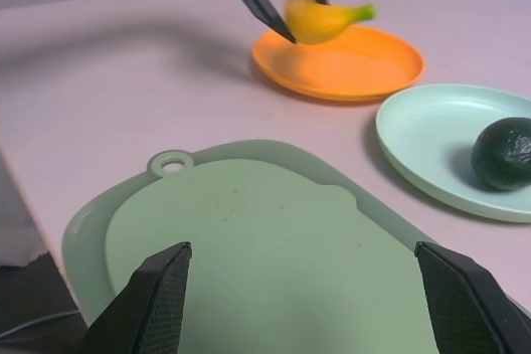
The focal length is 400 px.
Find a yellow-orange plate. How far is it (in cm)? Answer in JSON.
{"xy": [366, 64], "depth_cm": 47.5}
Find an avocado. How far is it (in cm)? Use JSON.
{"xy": [518, 150], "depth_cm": 28.4}
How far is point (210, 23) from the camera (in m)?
0.57
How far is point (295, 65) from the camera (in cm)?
46.5
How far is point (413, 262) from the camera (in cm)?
26.2
